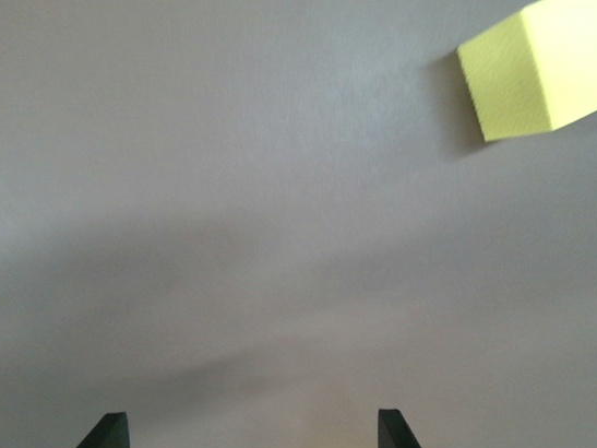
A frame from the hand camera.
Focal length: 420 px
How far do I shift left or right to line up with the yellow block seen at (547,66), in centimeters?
Best guess: 14.1 cm to the right.

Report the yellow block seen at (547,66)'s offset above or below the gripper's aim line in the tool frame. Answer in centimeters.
The gripper should go 15.1 cm up.

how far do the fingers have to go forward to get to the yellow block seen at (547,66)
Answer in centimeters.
5.7 cm or so.

